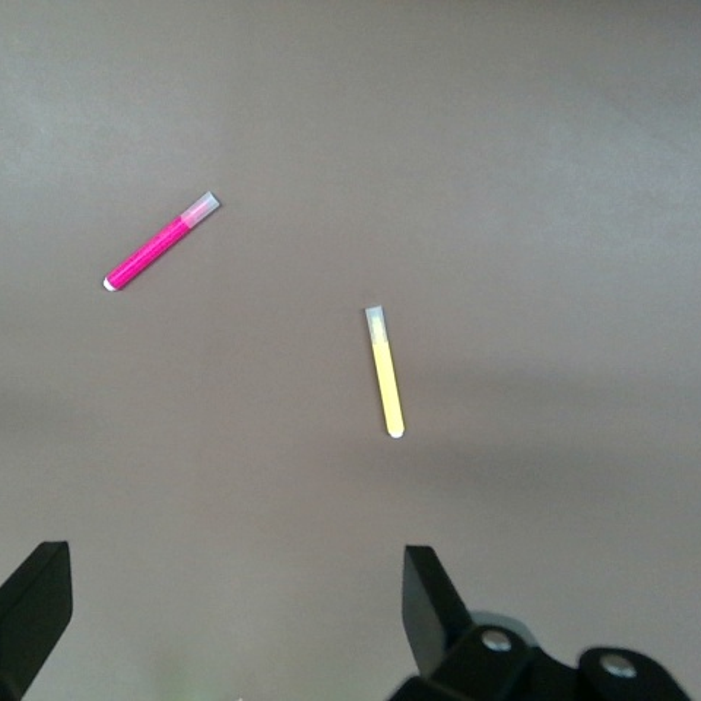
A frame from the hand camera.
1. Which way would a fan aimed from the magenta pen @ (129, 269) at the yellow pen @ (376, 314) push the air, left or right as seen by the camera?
Right
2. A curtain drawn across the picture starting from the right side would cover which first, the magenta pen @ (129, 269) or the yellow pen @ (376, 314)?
The yellow pen
